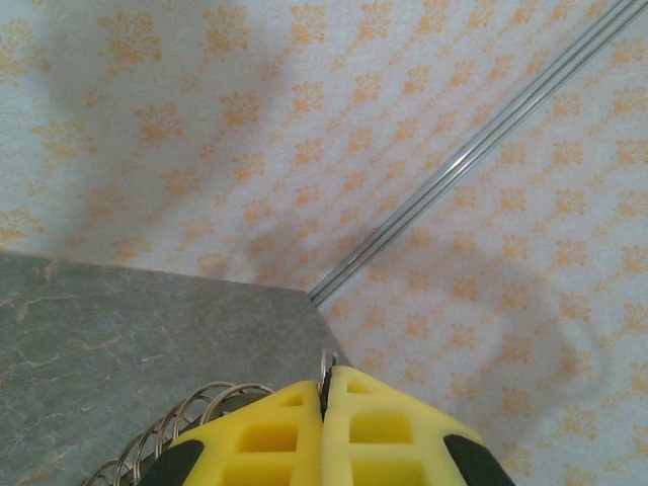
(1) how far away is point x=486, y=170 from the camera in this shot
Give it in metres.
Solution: Approx. 0.808 metres
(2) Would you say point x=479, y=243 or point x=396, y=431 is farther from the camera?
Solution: Point x=479, y=243
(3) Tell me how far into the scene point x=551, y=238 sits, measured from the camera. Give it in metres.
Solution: Approx. 0.722 metres
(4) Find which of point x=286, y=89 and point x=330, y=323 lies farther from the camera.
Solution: Point x=330, y=323
